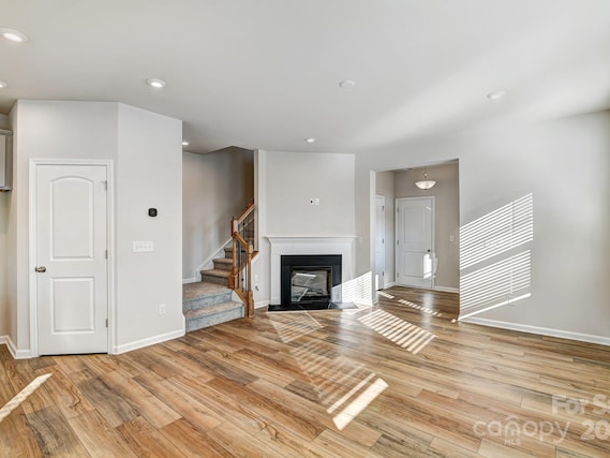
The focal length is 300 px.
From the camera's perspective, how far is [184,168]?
5.79m

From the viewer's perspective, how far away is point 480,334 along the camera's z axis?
12.5ft

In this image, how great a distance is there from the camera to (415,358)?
3.14 m

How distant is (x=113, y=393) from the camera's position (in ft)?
8.67

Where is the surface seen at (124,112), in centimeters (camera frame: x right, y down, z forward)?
(-199, -130, 349)

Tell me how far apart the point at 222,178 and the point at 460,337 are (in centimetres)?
514

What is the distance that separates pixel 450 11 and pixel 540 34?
76 centimetres

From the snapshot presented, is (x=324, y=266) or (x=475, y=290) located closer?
(x=475, y=290)

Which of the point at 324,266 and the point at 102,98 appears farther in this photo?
the point at 324,266

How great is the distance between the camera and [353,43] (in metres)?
2.23

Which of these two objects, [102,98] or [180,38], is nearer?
[180,38]

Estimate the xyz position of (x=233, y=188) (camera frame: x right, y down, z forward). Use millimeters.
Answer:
(-1522, -871, 6611)

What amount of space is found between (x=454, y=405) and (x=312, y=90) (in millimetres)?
3040

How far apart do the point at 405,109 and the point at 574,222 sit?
2469 millimetres

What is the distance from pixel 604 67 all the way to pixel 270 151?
434 centimetres

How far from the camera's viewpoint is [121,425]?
2.21 m

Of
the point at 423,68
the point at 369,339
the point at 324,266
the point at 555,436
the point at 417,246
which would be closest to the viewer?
the point at 555,436

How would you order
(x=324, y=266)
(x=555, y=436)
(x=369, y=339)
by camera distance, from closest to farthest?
(x=555, y=436)
(x=369, y=339)
(x=324, y=266)

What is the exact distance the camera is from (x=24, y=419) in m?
2.32

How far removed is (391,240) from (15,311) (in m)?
6.46

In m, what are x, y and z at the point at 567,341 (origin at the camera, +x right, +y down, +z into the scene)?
(3.16, 1.35, 3.50)

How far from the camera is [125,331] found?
3537 millimetres

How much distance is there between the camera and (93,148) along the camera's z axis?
3.45m
